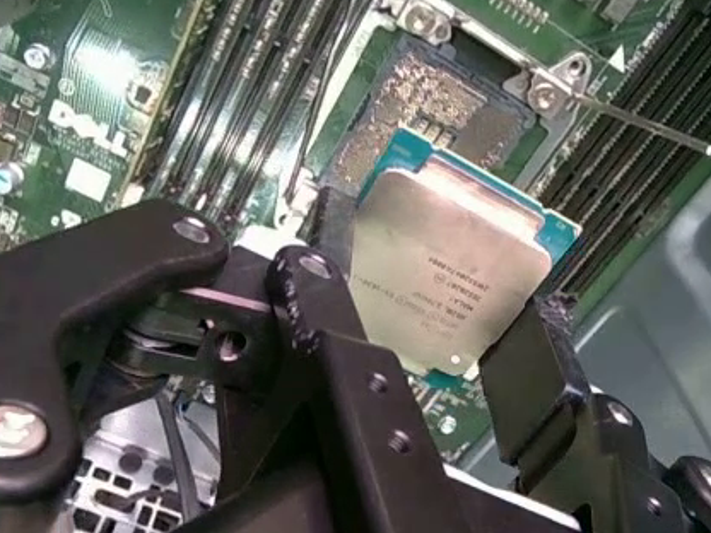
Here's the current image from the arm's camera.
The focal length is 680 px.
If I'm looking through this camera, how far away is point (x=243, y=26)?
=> 21.3 centimeters.
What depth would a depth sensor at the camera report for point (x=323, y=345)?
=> Approximately 8.8 centimeters.
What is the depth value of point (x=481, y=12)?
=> Looks like 21.0 centimeters.
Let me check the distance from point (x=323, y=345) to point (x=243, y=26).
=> roughly 15.3 centimeters
